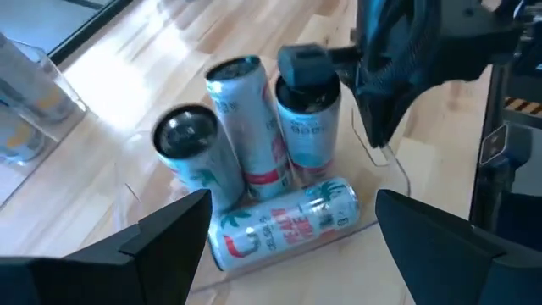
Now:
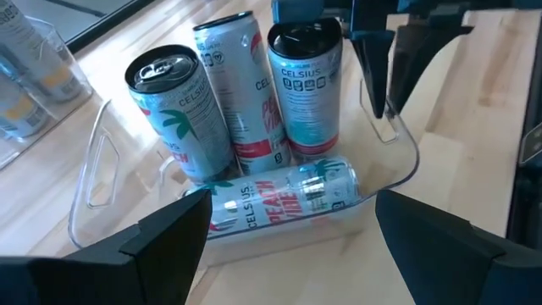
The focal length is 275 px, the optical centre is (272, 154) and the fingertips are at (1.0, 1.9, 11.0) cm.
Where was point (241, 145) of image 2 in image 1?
[251, 175]
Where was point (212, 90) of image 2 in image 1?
[226, 133]
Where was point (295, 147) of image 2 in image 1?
[299, 169]
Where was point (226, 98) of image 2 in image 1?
[239, 138]
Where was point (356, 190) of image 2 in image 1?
[356, 206]
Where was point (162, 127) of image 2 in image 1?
[188, 180]
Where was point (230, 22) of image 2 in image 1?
[242, 75]
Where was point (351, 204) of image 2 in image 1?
[353, 219]
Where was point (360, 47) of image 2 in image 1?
[361, 99]
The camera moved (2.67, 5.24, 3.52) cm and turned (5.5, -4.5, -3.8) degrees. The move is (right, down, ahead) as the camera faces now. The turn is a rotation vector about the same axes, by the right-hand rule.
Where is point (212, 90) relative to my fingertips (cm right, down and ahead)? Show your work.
Same point in image 1: (226, 133)
Lens distortion: small
With the camera's turn undone = (226, 133) rotated by (-5.5, 4.5, 3.8) degrees = (249, 157)
Parallax in y = 157 - 90 = 67 px
Pixels from centre = 157 - 154 = 3 px
Depth = (focal length * move down - pixels from centre * move ahead) / parallax = (275 * 5.24 - 3 * 3.52) / 67 = (1441 - 10.56) / 67 = 1430.44 / 67 = 21.3 cm
Right of the camera = (x - centre x) * depth / focal length = (212 - 272) * 21.3 / 275 = -4.6 cm
Down from the camera = (y - centre y) * depth / focal length = (90 - 154) * 21.3 / 275 = -5.0 cm
From the fingertips = (right, down, depth) - fingertips = (-4.6, -5.0, 21.3) - (1.0, 1.9, 11.0) = (-5.6, -6.9, 10.3) cm
Would the fingertips close on that exact spot? no
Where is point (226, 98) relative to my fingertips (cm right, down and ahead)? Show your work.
Same point in image 1: (239, 138)
Lens distortion: small
With the camera's turn undone = (239, 138) rotated by (-5.5, 4.5, 3.8) degrees = (261, 163)
Parallax in y = 163 - 98 = 65 px
Pixels from centre = 163 - 154 = 9 px
Depth = (focal length * move down - pixels from centre * move ahead) / parallax = (275 * 5.24 - 9 * 3.52) / 65 = (1441 - 31.68) / 65 = 1409.32 / 65 = 21.7 cm
Right of the camera = (x - centre x) * depth / focal length = (226 - 272) * 21.7 / 275 = -3.6 cm
Down from the camera = (y - centre y) * depth / focal length = (98 - 154) * 21.7 / 275 = -4.4 cm
From the fingertips = (right, down, depth) - fingertips = (-3.6, -4.4, 21.7) - (1.0, 1.9, 11.0) = (-4.6, -6.3, 10.7) cm
Would the fingertips close on that exact spot? no
